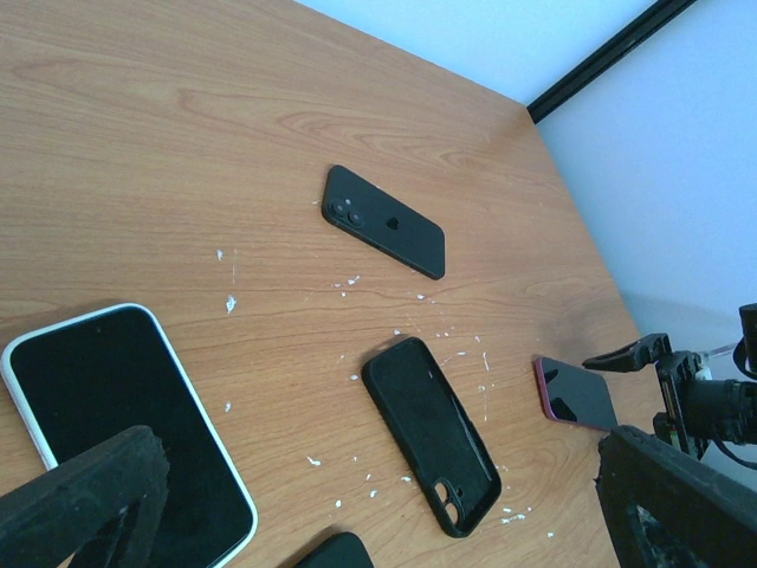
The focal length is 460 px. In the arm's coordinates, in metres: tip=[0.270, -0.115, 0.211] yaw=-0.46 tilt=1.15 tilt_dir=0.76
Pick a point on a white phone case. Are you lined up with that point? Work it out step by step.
White phone case: at (83, 318)
Going straight down, the gripper lands at: (133, 538)
Error right in the image ≈ -0.057 m
Error up in the image ≈ 0.100 m
Image right, in the arm's axes = (cos(yaw), sin(yaw)) = (cos(-0.46), sin(-0.46)) = (0.896, -0.444)
Image up, in the arm's axes = (-sin(yaw), cos(yaw)) = (0.444, 0.896)
Move = error right · image right + error up · image up = -0.057 · (0.896, -0.444) + 0.100 · (0.444, 0.896) = (-0.007, 0.115) m
Target = tip + move = (0.270, -0.115) + (-0.007, 0.115) = (0.263, 0.000) m
Length of the move = √((-0.007)² + 0.115²) = 0.115 m
Lined up (within 0.02 m)? 0.115 ≥ 0.02, so no
